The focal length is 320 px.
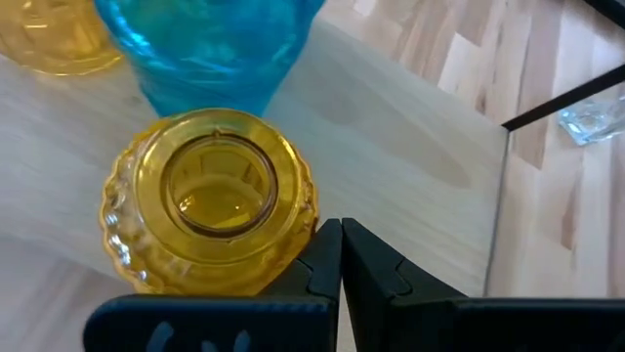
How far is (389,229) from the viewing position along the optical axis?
18.7 centimetres

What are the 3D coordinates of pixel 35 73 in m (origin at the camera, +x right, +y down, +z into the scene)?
(-0.135, -0.051, 0.152)

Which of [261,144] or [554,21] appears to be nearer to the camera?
[261,144]

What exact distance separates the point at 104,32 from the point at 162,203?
0.114 meters

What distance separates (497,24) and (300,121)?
0.310 meters

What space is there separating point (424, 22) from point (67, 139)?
319mm

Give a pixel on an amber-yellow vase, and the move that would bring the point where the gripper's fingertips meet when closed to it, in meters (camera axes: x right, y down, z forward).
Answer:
(210,199), offset (-0.041, -0.013, -0.016)

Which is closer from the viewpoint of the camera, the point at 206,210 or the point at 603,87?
the point at 206,210

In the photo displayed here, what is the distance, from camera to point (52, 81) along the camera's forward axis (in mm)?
153

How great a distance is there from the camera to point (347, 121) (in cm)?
20.0

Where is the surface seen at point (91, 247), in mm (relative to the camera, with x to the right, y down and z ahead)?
(-100, 31, 140)

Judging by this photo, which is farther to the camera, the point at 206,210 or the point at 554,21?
the point at 554,21

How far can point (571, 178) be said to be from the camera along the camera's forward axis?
31.9cm

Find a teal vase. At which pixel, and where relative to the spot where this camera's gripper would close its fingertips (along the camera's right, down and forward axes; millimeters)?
(196,59), offset (-46, -56, -13)

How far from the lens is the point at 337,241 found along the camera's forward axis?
3.35 inches

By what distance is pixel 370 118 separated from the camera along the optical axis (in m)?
0.206

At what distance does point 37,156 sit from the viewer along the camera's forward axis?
0.469 ft

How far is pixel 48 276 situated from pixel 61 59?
112 millimetres

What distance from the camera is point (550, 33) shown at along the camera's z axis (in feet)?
1.269
